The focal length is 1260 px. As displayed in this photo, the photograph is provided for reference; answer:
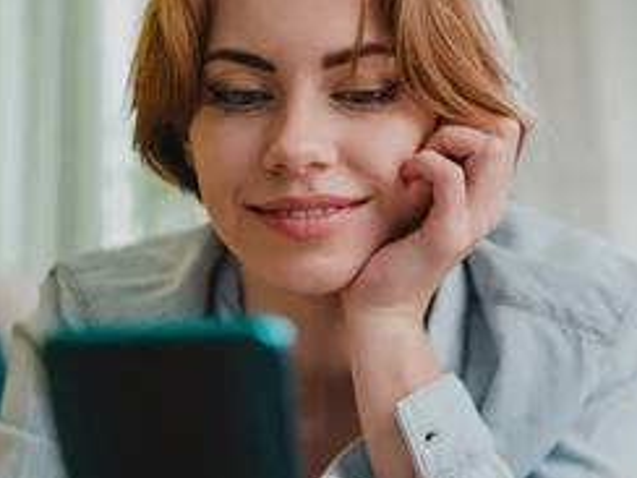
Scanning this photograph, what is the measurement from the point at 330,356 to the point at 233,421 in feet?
1.42

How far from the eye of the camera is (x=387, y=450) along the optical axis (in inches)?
26.3

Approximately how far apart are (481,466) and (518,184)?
239 centimetres

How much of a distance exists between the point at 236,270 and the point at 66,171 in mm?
2440

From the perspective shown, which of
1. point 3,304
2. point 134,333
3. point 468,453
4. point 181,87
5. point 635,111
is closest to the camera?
point 134,333

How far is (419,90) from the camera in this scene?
2.41 ft

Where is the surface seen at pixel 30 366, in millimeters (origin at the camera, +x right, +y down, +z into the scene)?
(-177, 79, 787)

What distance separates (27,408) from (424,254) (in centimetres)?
26

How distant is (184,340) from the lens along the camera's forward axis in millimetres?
399

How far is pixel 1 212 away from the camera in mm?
3270

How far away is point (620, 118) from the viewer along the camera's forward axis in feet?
9.70

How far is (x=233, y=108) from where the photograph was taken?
755 mm

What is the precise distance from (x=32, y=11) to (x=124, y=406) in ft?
10.2

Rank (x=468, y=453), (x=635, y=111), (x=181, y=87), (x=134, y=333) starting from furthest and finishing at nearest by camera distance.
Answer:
1. (x=635, y=111)
2. (x=181, y=87)
3. (x=468, y=453)
4. (x=134, y=333)

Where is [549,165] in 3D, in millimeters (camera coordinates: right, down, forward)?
(550, -174, 2986)

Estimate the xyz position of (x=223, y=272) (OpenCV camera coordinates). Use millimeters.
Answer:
(-66, 24, 884)

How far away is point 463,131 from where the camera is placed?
728 mm

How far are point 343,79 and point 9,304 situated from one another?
0.67 m

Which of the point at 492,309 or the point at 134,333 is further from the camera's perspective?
the point at 492,309

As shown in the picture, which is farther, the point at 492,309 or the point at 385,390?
the point at 492,309

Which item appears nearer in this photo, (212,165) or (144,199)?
(212,165)

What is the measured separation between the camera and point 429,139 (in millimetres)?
752

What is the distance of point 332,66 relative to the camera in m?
0.72
